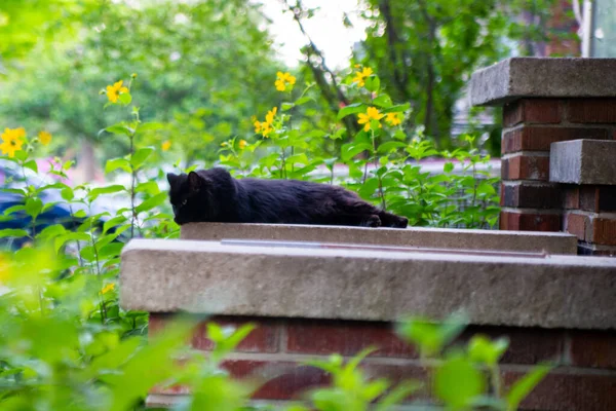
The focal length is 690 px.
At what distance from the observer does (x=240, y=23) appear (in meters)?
8.62

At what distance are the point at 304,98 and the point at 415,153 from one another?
654 millimetres

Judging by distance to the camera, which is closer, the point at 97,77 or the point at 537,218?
the point at 537,218

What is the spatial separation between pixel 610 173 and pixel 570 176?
0.19 meters

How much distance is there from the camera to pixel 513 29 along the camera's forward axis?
26.2 ft

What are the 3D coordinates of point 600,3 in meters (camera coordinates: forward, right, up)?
(4.81, 2.02, 1.40)

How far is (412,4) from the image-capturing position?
7.19 metres

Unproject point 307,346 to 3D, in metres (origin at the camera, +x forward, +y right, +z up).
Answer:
(1.67, 0.00, -0.34)

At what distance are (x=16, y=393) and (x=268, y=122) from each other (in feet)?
8.43

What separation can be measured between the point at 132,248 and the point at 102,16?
26.8 feet

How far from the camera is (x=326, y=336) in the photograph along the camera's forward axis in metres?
1.67

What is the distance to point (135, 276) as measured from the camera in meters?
1.62

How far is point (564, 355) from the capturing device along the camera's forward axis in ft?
5.42

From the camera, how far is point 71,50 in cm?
1323

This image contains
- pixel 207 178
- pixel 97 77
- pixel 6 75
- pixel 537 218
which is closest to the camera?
pixel 6 75

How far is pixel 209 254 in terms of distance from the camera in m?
1.61

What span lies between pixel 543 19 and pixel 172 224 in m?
7.08

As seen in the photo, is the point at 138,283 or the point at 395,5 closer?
the point at 138,283

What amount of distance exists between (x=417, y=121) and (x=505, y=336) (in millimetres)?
5557

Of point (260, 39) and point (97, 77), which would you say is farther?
point (97, 77)

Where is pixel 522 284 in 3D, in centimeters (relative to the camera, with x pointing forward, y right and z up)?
(161, 49, -18)

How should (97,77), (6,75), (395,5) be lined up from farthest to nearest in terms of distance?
(97,77), (395,5), (6,75)

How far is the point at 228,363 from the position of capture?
1.68 m
